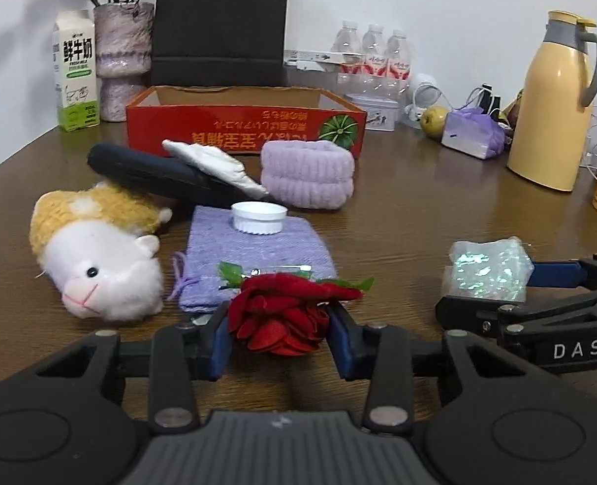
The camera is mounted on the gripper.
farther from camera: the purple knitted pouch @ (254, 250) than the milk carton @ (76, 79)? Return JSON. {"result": false}
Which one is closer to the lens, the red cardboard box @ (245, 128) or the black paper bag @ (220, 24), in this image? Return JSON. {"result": "red cardboard box"}
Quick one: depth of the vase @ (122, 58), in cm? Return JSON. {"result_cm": 56.5}
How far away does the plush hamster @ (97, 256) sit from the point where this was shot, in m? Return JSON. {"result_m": 0.179}
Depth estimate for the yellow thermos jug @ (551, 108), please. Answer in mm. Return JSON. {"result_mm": 468}
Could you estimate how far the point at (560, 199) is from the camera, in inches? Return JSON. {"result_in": 19.0}
